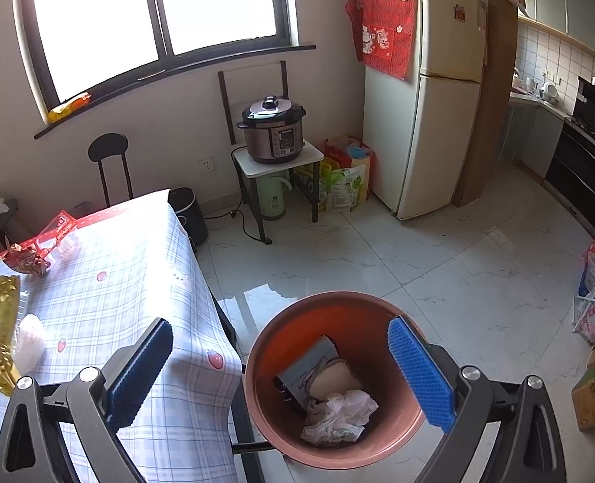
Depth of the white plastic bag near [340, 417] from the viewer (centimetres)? Estimated at 32.9 centimetres.
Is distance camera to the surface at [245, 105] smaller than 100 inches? Yes.
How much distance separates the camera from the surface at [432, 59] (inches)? Somewhere near 32.5 inches.
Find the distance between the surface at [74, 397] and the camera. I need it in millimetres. Close to 46 millimetres.
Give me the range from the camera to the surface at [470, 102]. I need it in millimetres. The camera is 1043 millimetres from the surface at [470, 102].
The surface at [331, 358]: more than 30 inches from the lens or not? No.
